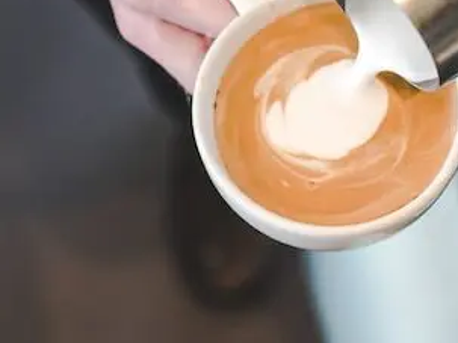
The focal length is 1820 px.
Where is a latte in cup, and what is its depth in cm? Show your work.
Position in the image: (327, 124)
Edges: (224, 76), (433, 179)
Size in the image = √((433 − 224)² + (179 − 76)²) = 233 px
Real size ≈ 8.3 cm
Distance = focal length × real size ÷ size in the image = 1820 × 8.3 ÷ 233 = 64.8 cm
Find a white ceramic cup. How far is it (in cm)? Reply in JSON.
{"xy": [207, 145], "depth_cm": 63.2}
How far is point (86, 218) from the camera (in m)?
0.860
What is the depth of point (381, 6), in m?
0.610
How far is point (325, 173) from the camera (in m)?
0.641
